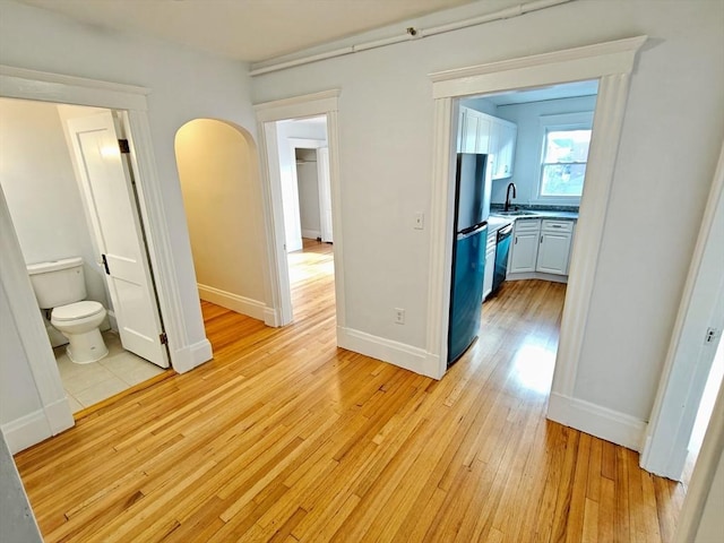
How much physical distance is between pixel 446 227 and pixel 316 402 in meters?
1.56

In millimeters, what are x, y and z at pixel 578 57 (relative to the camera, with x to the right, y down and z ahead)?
(1098, -1087, 1779)

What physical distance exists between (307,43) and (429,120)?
3.69 feet

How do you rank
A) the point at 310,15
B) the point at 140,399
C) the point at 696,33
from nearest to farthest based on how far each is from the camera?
the point at 696,33, the point at 310,15, the point at 140,399

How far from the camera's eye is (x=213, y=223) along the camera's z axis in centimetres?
402

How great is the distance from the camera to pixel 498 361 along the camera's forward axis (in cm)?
301

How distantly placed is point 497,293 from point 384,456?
3.06m

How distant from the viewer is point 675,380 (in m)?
1.77

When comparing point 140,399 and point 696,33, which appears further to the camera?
point 140,399

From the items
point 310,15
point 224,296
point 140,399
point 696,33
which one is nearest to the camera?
point 696,33

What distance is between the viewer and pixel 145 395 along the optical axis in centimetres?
267

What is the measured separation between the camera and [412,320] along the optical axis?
281cm

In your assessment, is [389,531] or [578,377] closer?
[389,531]

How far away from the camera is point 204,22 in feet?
7.19

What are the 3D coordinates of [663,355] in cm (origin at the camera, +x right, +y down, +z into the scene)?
(164, 46, 191)

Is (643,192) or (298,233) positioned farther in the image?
(298,233)

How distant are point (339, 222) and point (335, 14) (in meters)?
1.41

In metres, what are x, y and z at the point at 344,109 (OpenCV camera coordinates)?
(-0.13, -1.22, 2.64)

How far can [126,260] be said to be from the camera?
2.85m

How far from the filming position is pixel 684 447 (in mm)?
1809

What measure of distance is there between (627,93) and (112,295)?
3.96 m

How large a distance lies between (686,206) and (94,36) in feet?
11.4

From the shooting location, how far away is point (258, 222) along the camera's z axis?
3.51m
